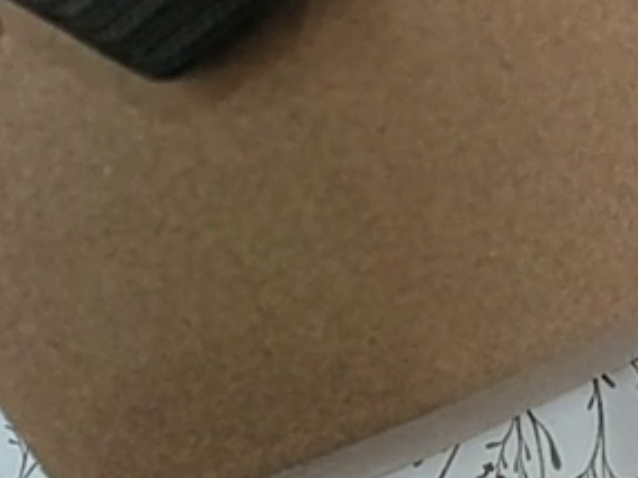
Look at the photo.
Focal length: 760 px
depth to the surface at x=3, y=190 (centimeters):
6.0
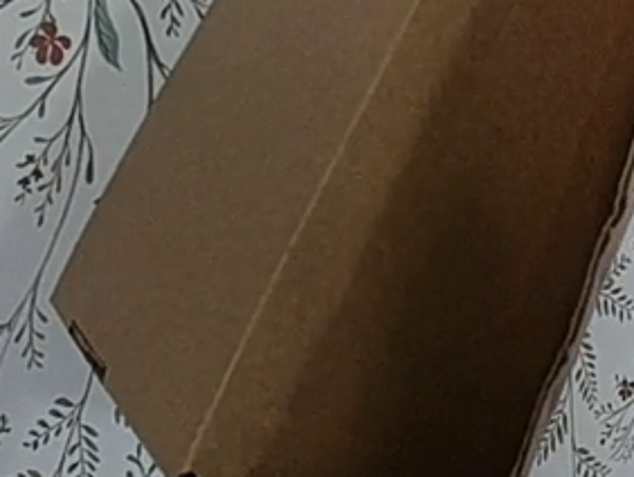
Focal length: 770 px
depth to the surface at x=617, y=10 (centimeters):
13.2
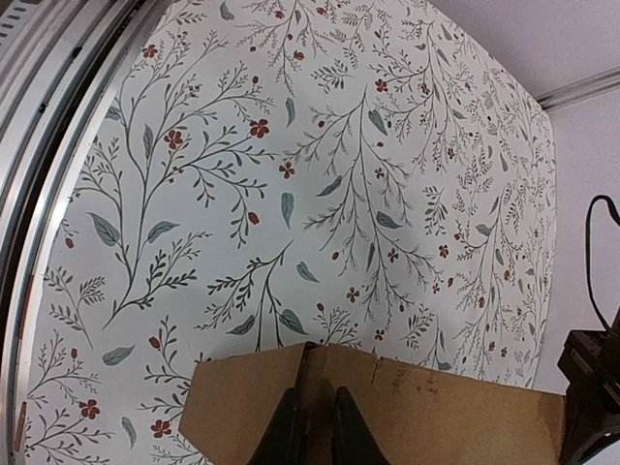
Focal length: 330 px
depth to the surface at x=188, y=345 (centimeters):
24.4
